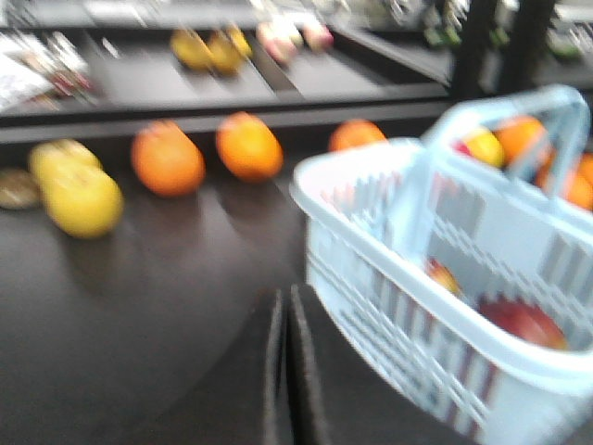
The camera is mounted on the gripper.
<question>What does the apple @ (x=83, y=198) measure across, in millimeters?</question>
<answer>I'd say 91 millimeters.</answer>
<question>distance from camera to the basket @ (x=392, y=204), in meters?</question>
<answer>I'd say 0.525 meters.</answer>
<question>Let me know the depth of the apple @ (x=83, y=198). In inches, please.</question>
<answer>Its depth is about 21.7 inches.</answer>
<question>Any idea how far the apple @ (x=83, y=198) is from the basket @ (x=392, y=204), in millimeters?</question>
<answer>About 365 millimeters.</answer>
